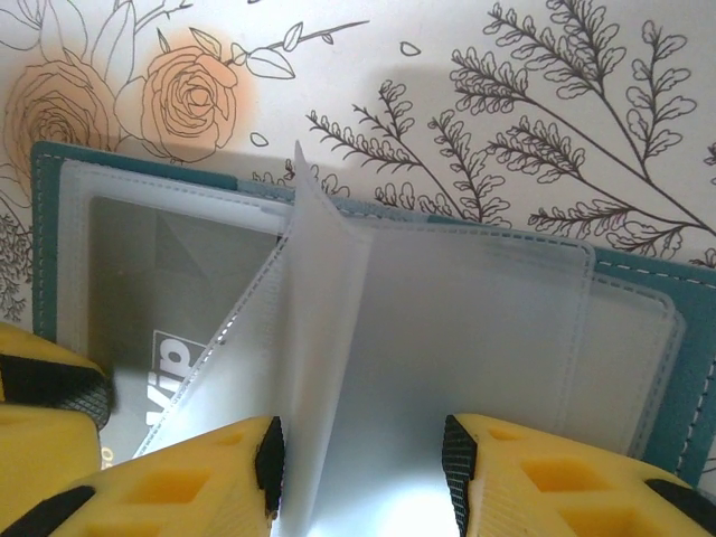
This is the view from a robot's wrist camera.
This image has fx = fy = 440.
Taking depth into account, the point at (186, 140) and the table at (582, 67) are 3.4 inches apart.
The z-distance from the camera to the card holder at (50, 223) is 4.6 inches.
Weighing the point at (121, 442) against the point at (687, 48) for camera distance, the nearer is the point at (687, 48).
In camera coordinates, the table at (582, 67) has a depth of 3.1 inches.
